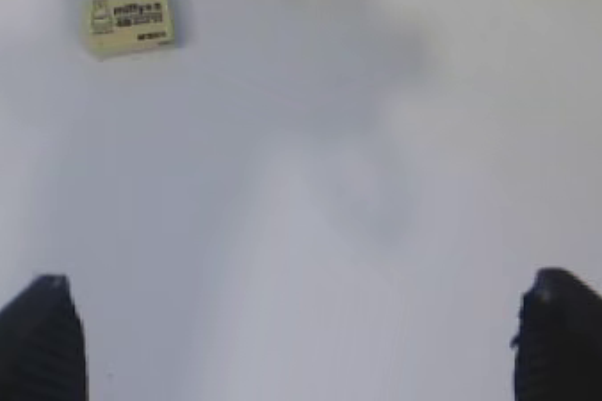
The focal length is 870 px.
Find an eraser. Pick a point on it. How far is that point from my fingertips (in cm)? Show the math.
Where the fingertips would meet: at (297, 299), depth ≈ 12.1 cm
Eraser: at (122, 22), depth ≈ 32.9 cm
Ahead = object depth − fingertip depth = 32.9 − 12.1 = 20.8 cm
Right of the fingertips ≈ -6.8 cm
Down from the fingertips ≈ -6.1 cm
Straight-line distance = √(ahead² + right² + down²) = √(20.8² + (-6.8)² + (-6.1)²) = 22.7 cm
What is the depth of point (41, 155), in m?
0.33
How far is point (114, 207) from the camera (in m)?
0.33
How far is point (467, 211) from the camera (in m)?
0.34
